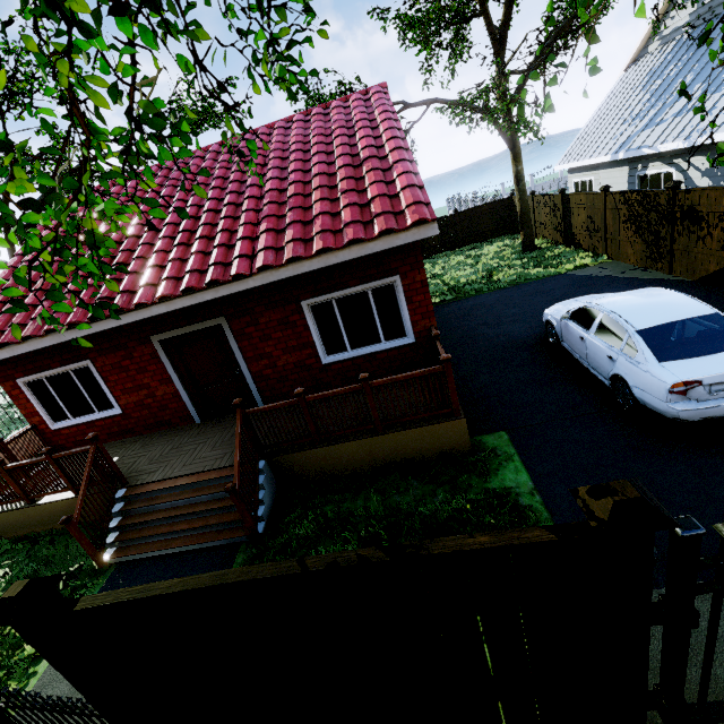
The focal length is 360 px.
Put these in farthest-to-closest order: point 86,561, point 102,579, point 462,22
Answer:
point 462,22
point 86,561
point 102,579

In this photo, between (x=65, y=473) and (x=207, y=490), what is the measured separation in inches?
119

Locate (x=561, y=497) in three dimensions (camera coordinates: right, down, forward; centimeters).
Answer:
(271, 183, 491)

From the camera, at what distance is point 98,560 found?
6020 millimetres

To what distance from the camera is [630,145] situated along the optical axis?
42.9 ft

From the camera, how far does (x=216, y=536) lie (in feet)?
19.3

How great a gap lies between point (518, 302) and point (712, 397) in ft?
24.5

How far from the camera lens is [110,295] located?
7.18 m

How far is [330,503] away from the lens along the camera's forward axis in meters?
6.00

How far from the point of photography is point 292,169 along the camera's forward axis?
801cm

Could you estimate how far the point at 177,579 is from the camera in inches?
93.7

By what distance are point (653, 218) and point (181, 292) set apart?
1294cm

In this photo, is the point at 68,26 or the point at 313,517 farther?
the point at 313,517

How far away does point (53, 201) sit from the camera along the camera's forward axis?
7.61 feet

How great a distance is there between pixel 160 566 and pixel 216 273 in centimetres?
498

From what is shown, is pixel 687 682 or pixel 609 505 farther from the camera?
pixel 687 682

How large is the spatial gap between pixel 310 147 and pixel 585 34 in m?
6.52

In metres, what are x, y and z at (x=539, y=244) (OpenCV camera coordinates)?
(8.66, -5.73, 17.70)

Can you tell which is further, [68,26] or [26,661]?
[26,661]

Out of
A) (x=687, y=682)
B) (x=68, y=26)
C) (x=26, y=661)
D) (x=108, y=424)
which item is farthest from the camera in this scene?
(x=108, y=424)

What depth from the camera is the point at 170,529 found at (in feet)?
20.0

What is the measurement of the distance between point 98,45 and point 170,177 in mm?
9105

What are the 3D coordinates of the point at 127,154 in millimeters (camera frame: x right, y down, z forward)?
(-1722, -1523, 2656)
